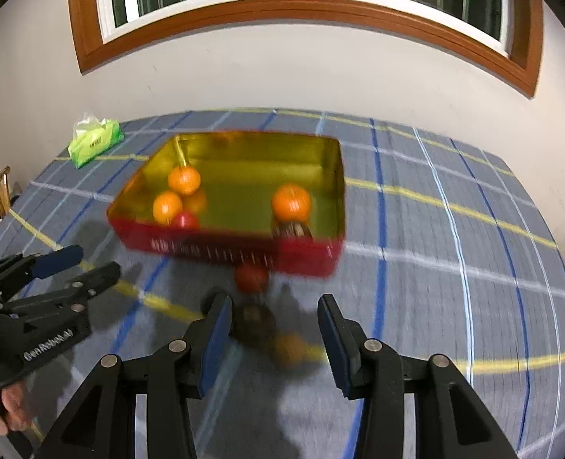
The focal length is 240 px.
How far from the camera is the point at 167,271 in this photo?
0.697ft

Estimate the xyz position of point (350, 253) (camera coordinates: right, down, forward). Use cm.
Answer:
(6.7, 2.3, 22.8)

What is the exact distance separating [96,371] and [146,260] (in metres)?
0.190

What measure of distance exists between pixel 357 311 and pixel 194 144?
30.6cm

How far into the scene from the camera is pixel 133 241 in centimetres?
21.6

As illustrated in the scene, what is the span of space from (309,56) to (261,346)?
2.053ft

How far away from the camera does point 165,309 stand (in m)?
0.186

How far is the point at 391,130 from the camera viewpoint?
434mm

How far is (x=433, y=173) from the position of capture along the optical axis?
33.3 cm

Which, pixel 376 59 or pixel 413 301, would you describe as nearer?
pixel 413 301

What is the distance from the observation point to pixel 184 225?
0.718 ft

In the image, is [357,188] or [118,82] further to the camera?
[118,82]

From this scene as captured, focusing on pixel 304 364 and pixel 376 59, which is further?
pixel 376 59

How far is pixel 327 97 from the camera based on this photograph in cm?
56.3

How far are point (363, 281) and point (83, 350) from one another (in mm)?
280

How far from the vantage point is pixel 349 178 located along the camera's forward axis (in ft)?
1.018

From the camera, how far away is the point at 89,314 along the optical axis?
0.174 meters

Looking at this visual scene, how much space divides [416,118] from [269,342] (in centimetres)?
66.9

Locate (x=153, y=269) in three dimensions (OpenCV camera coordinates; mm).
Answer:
(-130, 40, 213)

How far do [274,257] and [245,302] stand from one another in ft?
0.152

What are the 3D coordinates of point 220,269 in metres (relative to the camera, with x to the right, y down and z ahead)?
(-0.058, 0.037, 0.216)

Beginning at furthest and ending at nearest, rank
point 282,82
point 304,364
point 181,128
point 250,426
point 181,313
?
point 282,82, point 181,128, point 181,313, point 304,364, point 250,426

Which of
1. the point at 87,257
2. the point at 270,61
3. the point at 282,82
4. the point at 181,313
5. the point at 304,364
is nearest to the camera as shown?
the point at 304,364
